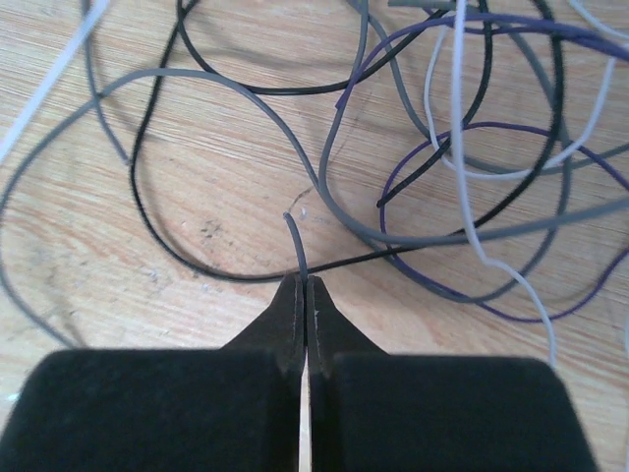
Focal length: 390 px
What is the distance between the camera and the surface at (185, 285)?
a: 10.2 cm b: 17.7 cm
b
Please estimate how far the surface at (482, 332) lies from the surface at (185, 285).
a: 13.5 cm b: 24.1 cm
a
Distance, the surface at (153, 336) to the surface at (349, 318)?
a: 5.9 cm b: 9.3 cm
b
